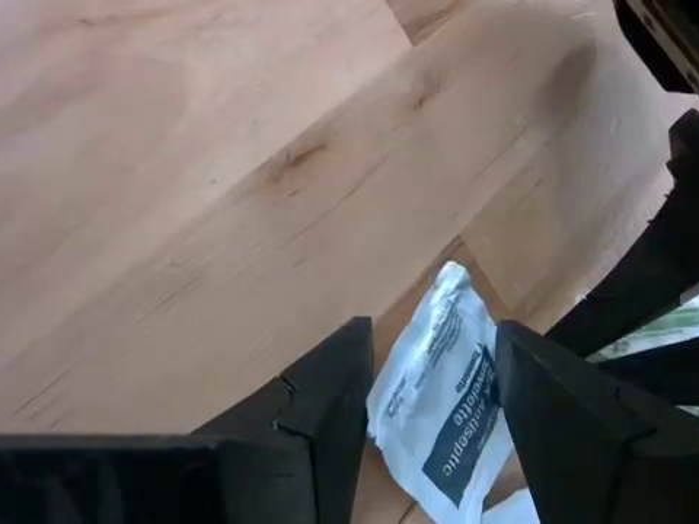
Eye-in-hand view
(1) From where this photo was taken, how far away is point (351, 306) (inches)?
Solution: The depth is 4.2 in.
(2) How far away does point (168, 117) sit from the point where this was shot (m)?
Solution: Maybe 0.089 m.
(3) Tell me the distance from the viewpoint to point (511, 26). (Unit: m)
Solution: 0.127 m or so.
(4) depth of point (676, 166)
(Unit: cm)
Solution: The camera is 10.2 cm from point (676, 166).
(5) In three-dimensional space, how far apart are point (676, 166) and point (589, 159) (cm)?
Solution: Best guess: 4.2 cm.
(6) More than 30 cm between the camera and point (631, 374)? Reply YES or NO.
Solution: NO.
